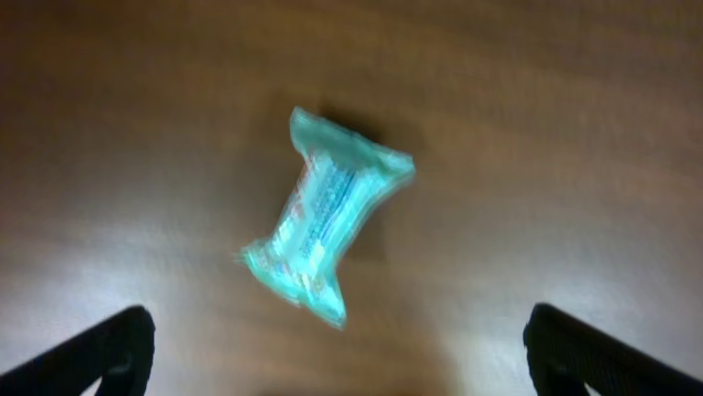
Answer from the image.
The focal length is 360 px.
What's the z-distance of the spot at pixel [125, 83] from the camera? Roughly is fine.
=> 0.24 m
If I'm looking through this camera, how far away is the spot at pixel [59, 365]? Roughly is fine.
=> 0.06 m
From the camera, how far is the spot at pixel [476, 314]? Roughly is fine.
=> 0.29 m
The spot at pixel [498, 286] is how far from the camera? Roughly is fine.
=> 0.29 m
From this vantage point, how far off is the spot at pixel [127, 300]? Roughly is fine.
=> 0.28 m
What's the z-distance of the spot at pixel [137, 286] from the camera? Roughly is fine.
=> 0.28 m
